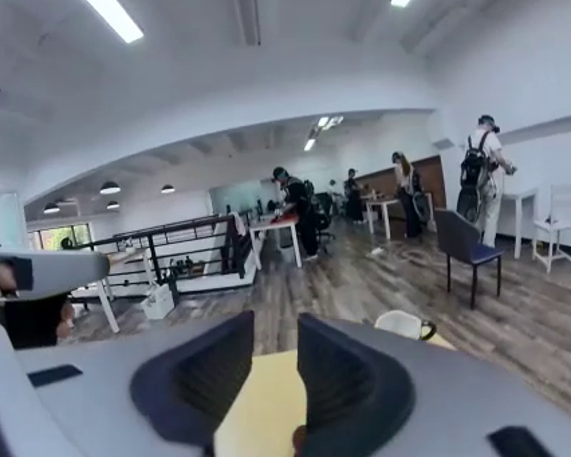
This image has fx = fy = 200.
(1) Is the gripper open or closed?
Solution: The gripper is open, with a gap between its two dark fingers.
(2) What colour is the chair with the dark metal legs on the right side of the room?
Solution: The chair is dark blue-grey.
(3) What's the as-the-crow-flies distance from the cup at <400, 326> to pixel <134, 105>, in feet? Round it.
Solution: About 12 ft apart.
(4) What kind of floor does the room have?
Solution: The room has a wood-look plank floor in greyish-brown tones.
